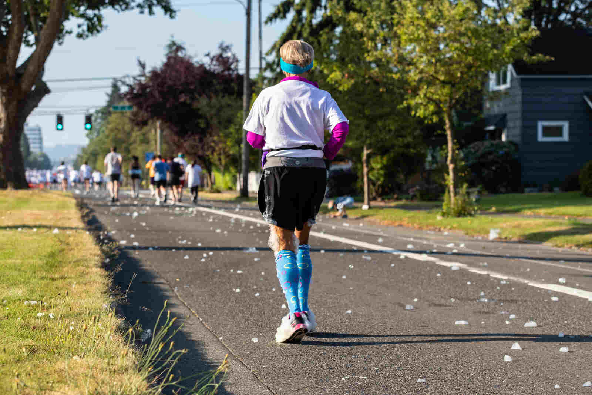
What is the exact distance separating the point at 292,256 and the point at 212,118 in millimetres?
38984

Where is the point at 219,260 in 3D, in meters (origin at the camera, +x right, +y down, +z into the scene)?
(-1.04, 0.86, 9.82)

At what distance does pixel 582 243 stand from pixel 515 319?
685cm

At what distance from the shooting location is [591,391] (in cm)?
399

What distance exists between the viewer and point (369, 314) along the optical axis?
243 inches

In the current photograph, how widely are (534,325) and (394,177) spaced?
2356 cm

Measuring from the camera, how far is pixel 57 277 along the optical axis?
23.3 feet

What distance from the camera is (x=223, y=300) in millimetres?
6805

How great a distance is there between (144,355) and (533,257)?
7400 mm

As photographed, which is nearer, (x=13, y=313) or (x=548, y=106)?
(x=13, y=313)

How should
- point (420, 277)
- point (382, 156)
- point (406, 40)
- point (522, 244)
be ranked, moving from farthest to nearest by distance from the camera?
point (382, 156), point (406, 40), point (522, 244), point (420, 277)

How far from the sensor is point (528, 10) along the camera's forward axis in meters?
48.9

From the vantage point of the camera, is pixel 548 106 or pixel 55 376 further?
pixel 548 106

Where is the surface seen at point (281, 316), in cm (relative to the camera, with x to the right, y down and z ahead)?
(-12, 100, 607)

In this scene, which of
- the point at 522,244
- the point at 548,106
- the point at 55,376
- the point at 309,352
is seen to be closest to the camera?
the point at 55,376

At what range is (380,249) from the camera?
11.3 m

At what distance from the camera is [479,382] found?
4.19 m

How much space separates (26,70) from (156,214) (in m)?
11.5

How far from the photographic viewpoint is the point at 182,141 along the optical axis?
47406 millimetres

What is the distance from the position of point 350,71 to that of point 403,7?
3.34 meters

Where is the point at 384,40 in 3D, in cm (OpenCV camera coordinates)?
(253, -446, 2064)

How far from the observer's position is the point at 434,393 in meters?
4.00

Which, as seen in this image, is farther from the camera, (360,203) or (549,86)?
(549,86)
